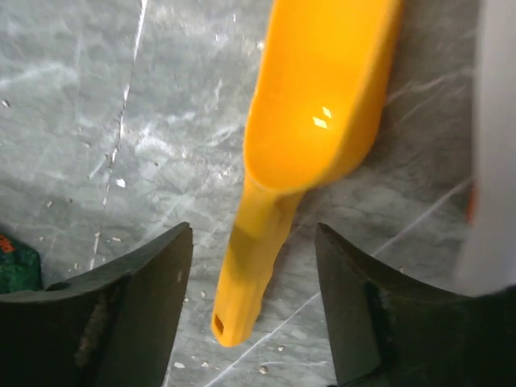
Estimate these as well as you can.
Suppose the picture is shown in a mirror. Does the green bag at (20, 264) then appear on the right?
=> yes
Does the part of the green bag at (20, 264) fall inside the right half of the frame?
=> no
